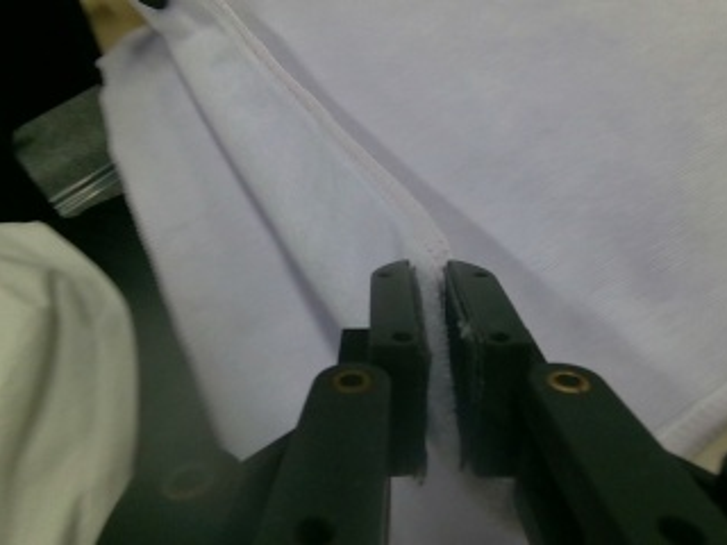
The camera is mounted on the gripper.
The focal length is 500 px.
the hemmed towel at 607,146 depth (from camera)	6.6 in
sensor-to-point at 666,339 distance	4.6 in
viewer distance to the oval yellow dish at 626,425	Not found
